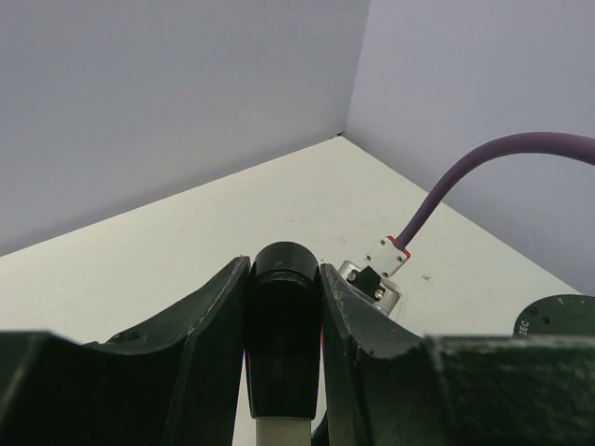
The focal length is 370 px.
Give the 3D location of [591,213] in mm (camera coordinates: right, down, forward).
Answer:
(443, -15, 551)

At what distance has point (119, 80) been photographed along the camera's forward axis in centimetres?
48.7

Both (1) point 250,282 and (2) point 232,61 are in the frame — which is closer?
(1) point 250,282

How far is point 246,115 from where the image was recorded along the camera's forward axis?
66.2 cm

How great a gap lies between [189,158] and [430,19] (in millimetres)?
477

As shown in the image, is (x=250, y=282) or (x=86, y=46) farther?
(x=86, y=46)

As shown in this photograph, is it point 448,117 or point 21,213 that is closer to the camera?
point 21,213

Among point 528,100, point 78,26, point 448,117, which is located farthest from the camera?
point 448,117

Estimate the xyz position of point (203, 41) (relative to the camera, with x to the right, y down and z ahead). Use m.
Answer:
(-0.135, -0.262, 0.531)

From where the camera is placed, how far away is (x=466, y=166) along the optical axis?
0.175 metres

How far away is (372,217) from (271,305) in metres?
0.549

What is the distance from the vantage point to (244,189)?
67.6 centimetres

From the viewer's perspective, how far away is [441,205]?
694mm

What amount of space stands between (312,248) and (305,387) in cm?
45.1

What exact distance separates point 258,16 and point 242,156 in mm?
244

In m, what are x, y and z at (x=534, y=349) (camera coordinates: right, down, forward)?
(0.021, 0.011, 0.032)

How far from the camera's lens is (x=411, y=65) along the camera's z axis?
0.687 meters

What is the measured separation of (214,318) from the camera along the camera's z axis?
0.087 metres

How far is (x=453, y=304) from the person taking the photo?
527 millimetres

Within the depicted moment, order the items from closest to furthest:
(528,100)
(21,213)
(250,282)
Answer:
(250,282), (21,213), (528,100)

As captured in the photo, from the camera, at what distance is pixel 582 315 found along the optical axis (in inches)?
6.09

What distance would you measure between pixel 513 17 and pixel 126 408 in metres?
0.677

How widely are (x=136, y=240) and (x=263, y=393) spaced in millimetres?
487
